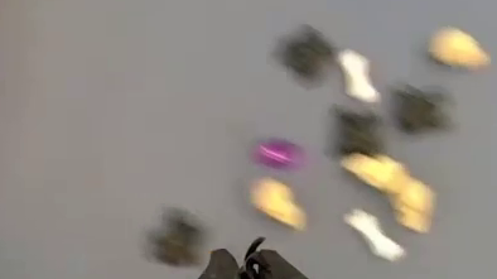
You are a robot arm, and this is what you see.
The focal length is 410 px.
- If x-coordinates increased from the right edge toward the left edge, would the small black spider at (307, 52) have a lower x-coordinate than the small dark trinket at (419, 104)?
= no
- Sorting by position in the frame with the lowest in the image listed first, which of the white bone at (385, 249) or the small black spider at (307, 52) comes first?
= the white bone
- A crop window starts centred on the image; to bring it closer to the small dark trinket at (419, 104), should it slide left or right?
= right
- If a curtain were drawn across the photo starting from the left edge, would the white bone at (385, 249) be hidden before the centre is?
= no
- After rotating the image 180 degrees, does the white bone at (385, 249) appear to the left of the small black spider at (307, 52)?
= yes
